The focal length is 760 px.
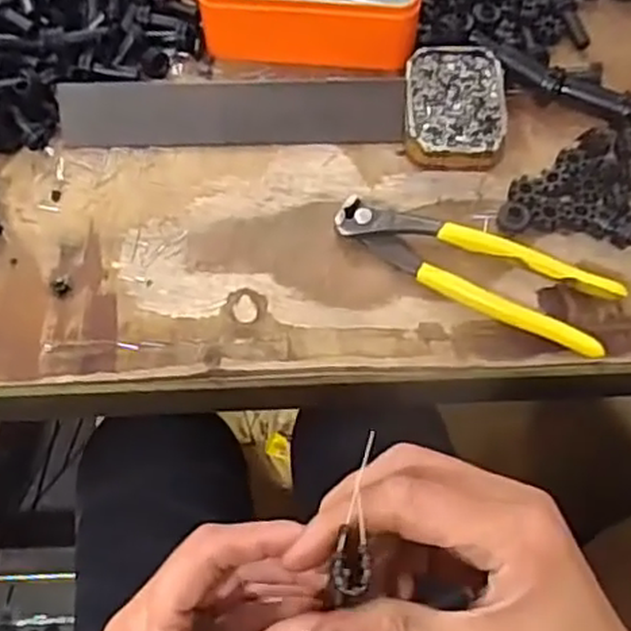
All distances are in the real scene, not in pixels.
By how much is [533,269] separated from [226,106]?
0.717 ft

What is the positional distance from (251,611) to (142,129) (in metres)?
0.31

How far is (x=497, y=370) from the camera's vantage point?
416mm

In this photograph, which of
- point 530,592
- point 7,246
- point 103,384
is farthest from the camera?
point 7,246

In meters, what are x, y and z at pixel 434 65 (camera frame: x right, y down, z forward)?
(0.076, -0.160, 0.497)

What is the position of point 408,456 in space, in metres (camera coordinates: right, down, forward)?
(0.034, 0.051, 0.273)

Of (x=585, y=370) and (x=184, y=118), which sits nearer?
(x=585, y=370)

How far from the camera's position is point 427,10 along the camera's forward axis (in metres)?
0.52

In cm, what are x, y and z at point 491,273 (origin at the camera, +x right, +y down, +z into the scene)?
(10.2, -2.4, 44.5)

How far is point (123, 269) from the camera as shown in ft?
1.47

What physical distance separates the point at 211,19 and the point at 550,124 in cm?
23.0

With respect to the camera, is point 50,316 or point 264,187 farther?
point 264,187

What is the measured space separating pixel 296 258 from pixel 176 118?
0.13 metres

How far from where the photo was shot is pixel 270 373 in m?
0.42

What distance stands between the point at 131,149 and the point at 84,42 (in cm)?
8.5

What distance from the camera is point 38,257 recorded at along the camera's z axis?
1.478 ft

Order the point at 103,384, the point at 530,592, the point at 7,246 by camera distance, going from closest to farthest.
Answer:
the point at 530,592, the point at 103,384, the point at 7,246

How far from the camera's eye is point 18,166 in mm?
484

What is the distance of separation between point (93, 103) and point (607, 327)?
1.113 feet

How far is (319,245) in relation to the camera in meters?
0.46

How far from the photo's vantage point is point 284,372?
1.375 ft

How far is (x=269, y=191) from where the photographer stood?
1.561ft

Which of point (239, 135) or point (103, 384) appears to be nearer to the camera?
point (103, 384)
